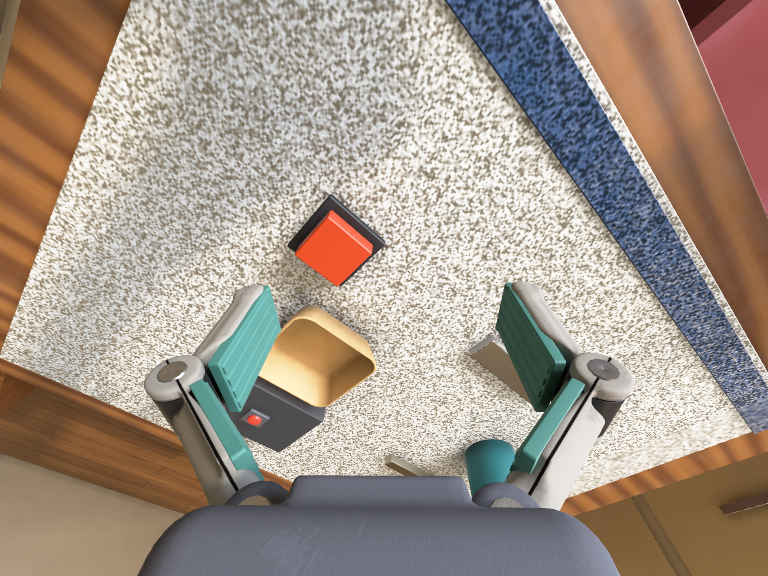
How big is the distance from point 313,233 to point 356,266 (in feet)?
0.187

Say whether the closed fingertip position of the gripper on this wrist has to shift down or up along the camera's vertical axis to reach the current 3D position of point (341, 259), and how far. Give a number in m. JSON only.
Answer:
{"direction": "up", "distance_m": 0.039}

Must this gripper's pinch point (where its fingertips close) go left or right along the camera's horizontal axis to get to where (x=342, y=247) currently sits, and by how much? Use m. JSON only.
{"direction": "left", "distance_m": 0.045}

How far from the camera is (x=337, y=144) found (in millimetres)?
303

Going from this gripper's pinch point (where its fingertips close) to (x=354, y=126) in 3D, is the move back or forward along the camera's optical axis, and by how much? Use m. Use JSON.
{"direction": "forward", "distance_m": 0.159}

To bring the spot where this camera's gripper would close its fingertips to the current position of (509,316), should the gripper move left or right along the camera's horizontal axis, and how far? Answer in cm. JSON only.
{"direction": "right", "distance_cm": 4.8}

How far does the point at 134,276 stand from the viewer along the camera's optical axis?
1.276ft

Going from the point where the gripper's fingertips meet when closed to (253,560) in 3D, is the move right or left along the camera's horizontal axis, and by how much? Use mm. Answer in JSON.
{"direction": "left", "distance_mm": 19}

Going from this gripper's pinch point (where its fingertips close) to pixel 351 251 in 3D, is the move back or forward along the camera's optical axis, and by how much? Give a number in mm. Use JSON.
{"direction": "forward", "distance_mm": 197}

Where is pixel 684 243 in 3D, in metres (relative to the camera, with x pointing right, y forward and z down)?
(0.340, 0.355, -0.050)

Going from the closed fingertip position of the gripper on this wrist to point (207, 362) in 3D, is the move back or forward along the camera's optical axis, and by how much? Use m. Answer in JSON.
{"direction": "back", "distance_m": 0.037}

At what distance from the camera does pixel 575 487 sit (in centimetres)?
66.0

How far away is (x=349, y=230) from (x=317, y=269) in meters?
0.057

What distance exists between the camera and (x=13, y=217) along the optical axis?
35.6 centimetres

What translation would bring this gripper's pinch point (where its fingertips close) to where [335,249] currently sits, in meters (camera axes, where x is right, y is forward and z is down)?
(-0.052, 0.195, -0.049)

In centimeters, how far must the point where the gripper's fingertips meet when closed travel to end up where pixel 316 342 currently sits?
32.7

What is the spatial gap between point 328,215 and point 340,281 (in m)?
0.076

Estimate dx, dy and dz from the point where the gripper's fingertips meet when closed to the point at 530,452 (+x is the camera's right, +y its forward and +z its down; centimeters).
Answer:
(3.1, -6.7, 2.9)

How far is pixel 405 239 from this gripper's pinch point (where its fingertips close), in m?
0.231

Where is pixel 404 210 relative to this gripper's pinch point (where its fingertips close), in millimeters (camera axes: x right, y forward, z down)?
(21, 202, -91)
